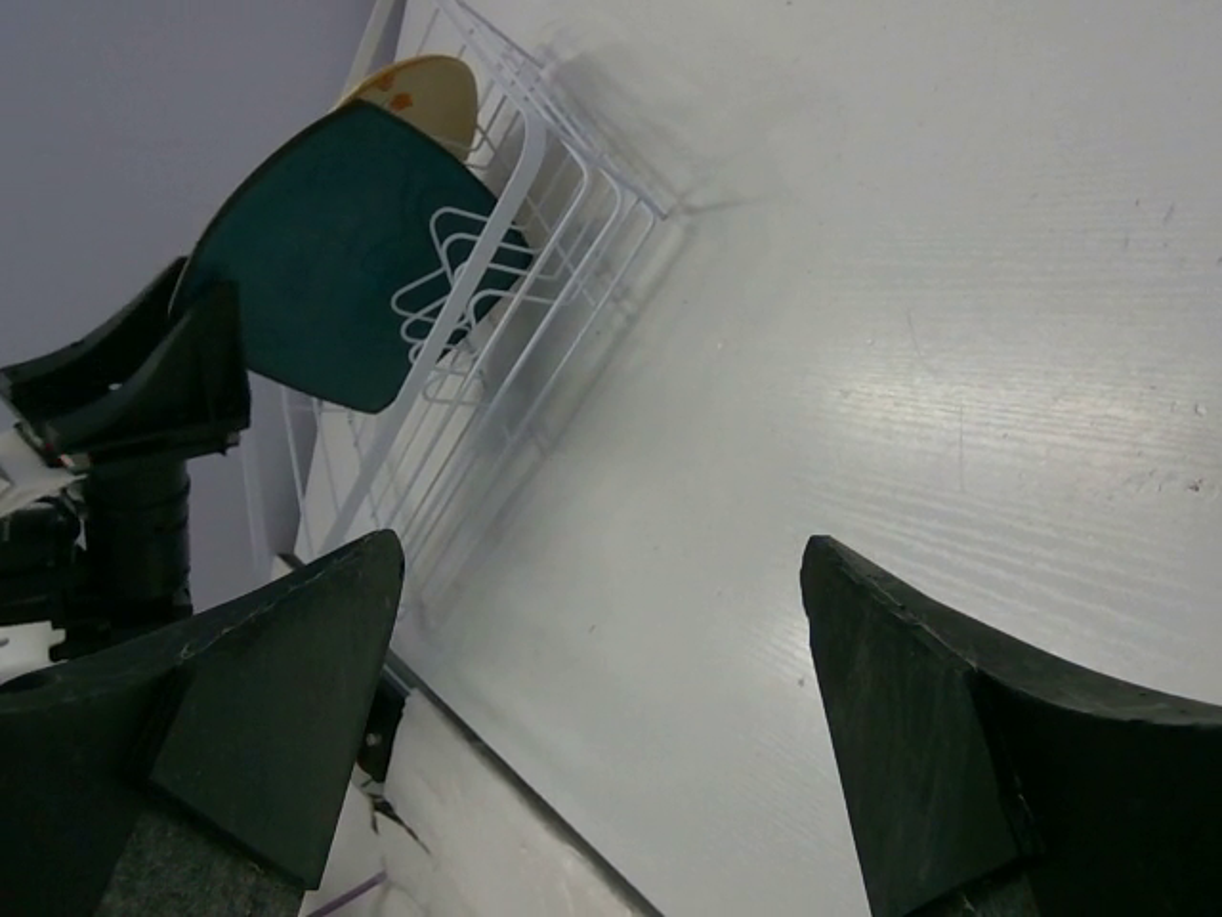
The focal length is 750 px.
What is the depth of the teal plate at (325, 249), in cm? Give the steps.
True span ≈ 17.3 cm
Edge pixels: (267, 377), (400, 119)
Span in pixels = √((400 - 267)² + (377 - 119)²) = 290 px
Depth = focal length · true span / span in pixels = 750 · 17.3 / 290 = 44.7 cm
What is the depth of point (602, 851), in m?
0.399
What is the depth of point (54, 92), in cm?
71.4
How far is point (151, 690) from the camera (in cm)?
7.4
